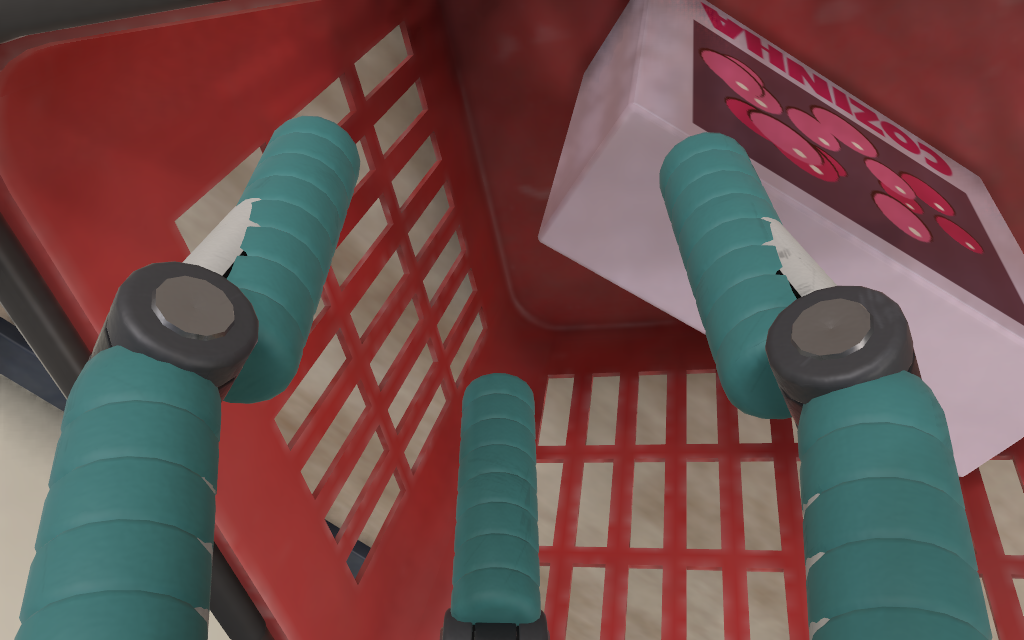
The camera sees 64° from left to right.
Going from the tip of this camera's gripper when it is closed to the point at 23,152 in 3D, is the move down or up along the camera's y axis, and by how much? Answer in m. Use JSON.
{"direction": "up", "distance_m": 0.031}

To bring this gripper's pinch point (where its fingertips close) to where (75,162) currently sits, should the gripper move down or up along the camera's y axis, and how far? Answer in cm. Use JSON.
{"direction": "up", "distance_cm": 3.1}

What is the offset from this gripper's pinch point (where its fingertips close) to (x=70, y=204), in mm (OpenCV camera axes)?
(-99, -22, 56)

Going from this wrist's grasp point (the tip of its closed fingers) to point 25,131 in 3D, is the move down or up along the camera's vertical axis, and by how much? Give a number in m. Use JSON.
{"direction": "up", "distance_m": 0.035}

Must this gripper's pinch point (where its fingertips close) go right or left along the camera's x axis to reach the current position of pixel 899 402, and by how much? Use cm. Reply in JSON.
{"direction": "right", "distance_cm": 3.7}

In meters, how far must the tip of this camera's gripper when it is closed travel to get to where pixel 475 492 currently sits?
0.03

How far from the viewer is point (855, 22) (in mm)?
335

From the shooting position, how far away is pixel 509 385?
0.503 ft

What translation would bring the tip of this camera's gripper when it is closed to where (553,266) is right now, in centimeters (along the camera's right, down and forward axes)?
(2.3, -2.4, 30.4)

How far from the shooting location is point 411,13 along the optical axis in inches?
13.26

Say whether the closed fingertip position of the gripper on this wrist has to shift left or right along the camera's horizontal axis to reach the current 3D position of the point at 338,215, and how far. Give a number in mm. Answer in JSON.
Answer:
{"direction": "left", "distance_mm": 23}

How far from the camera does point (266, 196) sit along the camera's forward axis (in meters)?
0.10

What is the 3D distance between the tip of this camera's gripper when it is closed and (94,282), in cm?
11.5

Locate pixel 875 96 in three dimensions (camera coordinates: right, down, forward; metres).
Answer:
(0.156, -0.096, 0.351)

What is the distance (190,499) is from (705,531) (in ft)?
1.70

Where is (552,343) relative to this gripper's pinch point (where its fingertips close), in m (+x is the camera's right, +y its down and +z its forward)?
(0.023, 0.017, 0.321)

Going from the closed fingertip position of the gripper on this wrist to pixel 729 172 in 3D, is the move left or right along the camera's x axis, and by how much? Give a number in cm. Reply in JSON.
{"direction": "right", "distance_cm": 3.1}

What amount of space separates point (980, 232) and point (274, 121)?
255 millimetres

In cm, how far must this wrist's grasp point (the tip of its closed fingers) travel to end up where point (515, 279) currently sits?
31.4

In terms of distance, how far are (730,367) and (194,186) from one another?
6.94 inches
